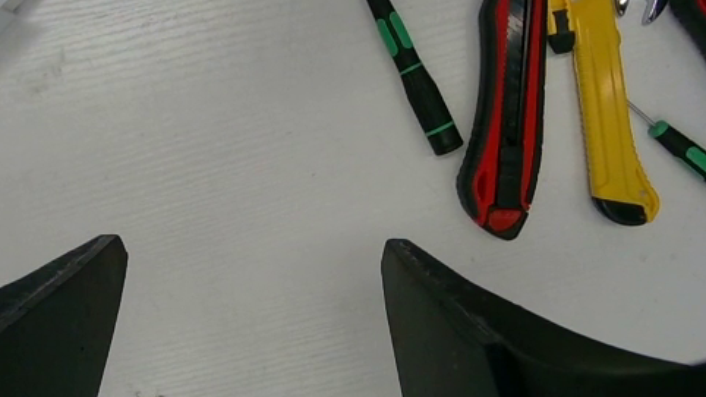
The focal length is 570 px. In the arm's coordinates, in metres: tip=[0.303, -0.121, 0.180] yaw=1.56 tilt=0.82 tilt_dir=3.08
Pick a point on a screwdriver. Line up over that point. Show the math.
Screwdriver: pixel (422, 94)
Spot straight below the gripper: (248, 198)
Error right in the image ≈ 0.089 m
Error up in the image ≈ 0.055 m
Image right, in the arm's axes = (cos(yaw), sin(yaw)) = (cos(1.56), sin(1.56)) = (0.011, 1.000)
Image up, in the arm's axes = (-sin(yaw), cos(yaw)) = (-1.000, 0.011)
Move = error right · image right + error up · image up = 0.089 · (0.011, 1.000) + 0.055 · (-1.000, 0.011) = (-0.054, 0.090) m
Goal = tip + move = (0.303, -0.121) + (-0.054, 0.090) = (0.249, -0.031) m
Length of the move = √((-0.054)² + 0.090²) = 0.105 m
Lined up before moving (within 0.02 m)? 0.105 ≥ 0.02, so no
